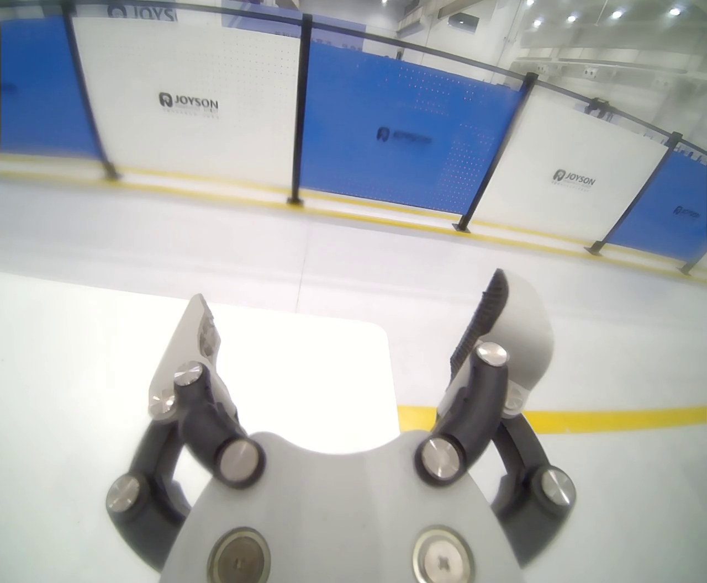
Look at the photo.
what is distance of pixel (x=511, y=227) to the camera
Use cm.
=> 238.7 centimeters
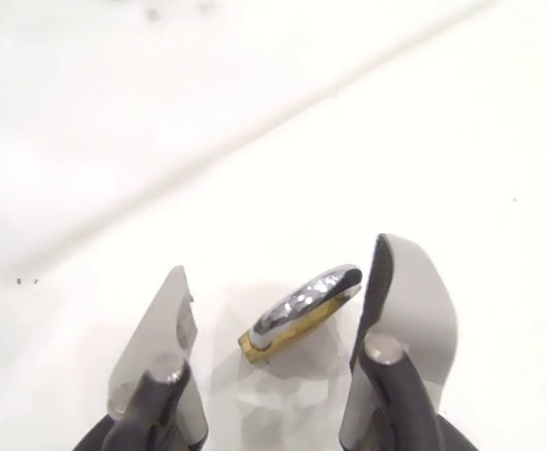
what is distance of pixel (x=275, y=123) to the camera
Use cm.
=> 18.4 centimeters
